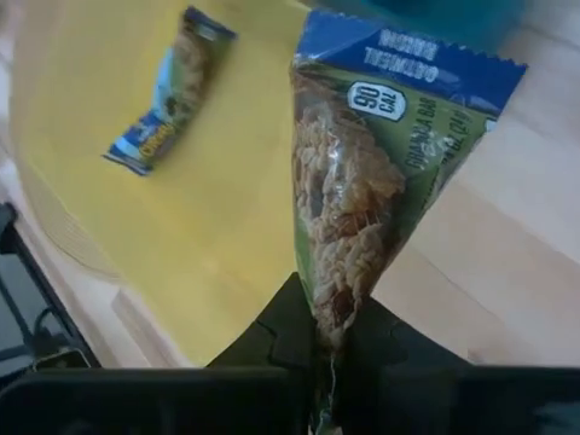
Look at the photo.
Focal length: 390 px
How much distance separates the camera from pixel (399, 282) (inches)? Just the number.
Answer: 9.0
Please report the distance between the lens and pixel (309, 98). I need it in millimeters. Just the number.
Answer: 82
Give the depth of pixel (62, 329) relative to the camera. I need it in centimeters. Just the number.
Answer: 38.5
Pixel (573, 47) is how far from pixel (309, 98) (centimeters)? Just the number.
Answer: 17.8
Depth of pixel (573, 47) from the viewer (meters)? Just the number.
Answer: 0.190
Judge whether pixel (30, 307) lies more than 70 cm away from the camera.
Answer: No
